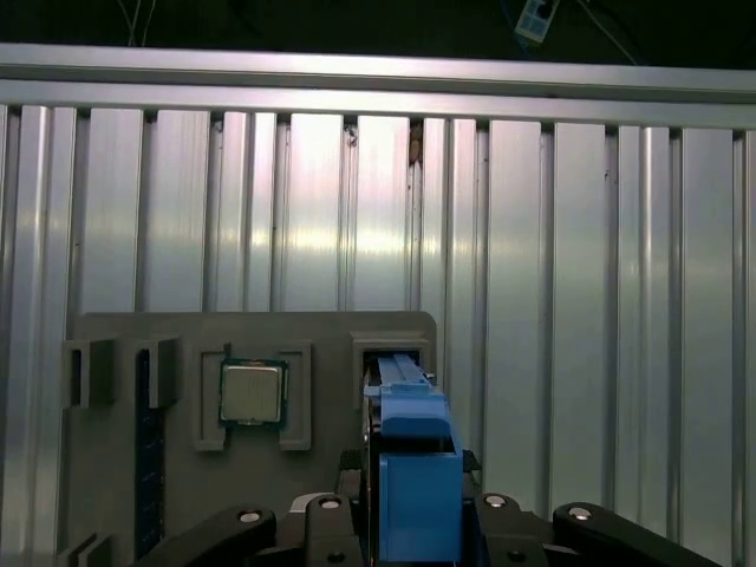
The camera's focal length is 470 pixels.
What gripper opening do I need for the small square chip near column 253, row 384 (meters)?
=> ~0.035 meters
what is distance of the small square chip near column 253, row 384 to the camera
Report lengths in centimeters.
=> ~25.4 centimeters
